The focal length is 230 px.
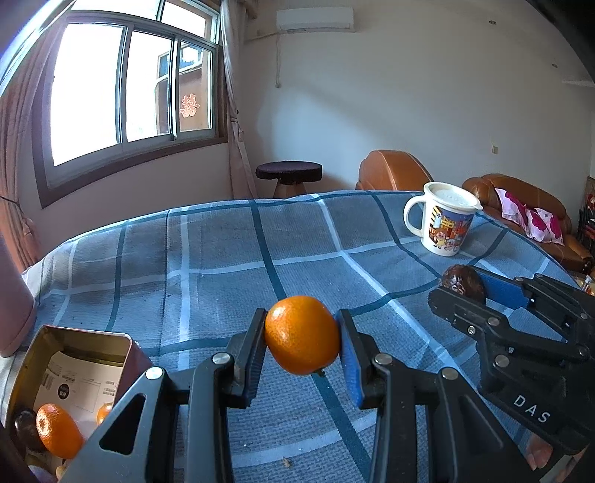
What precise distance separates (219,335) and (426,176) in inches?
51.59

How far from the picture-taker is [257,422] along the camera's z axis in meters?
0.125

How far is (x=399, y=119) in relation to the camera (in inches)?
74.38

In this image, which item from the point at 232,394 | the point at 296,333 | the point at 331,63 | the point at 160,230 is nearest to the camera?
the point at 232,394

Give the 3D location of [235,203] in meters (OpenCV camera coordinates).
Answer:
(-0.096, -0.078, 0.325)

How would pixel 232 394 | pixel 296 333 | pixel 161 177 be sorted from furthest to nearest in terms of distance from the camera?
pixel 161 177 → pixel 296 333 → pixel 232 394

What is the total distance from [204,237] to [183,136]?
1.713 m

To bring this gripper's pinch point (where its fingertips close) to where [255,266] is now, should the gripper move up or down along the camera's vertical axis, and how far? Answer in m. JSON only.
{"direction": "up", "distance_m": 0.022}

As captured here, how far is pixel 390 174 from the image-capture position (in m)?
1.147

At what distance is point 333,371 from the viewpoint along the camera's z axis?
16.4cm

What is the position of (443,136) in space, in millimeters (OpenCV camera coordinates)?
(1554, -1287, 1856)

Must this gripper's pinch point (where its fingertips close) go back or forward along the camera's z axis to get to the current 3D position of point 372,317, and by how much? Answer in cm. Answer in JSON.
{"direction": "forward", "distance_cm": 8.0}

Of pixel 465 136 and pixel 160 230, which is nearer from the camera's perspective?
pixel 160 230

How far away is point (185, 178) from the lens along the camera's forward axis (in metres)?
1.536

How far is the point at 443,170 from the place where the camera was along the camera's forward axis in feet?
6.717

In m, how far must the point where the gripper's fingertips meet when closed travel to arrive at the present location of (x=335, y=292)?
0.120

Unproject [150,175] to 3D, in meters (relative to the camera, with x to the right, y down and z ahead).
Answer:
(-0.947, -0.509, 1.158)

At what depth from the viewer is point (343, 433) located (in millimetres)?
118

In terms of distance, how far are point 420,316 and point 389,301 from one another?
3.8cm

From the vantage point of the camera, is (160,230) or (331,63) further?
(331,63)

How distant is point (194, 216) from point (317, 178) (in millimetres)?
1843

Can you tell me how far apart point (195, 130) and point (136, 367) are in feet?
6.771

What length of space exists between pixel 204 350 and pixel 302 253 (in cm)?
17.8

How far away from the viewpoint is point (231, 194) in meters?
2.311

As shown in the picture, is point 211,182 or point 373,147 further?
point 373,147

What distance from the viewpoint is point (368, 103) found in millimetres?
1876

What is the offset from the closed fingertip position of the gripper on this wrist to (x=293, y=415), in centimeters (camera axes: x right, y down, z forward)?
(-0.4, 7.6, 0.0)
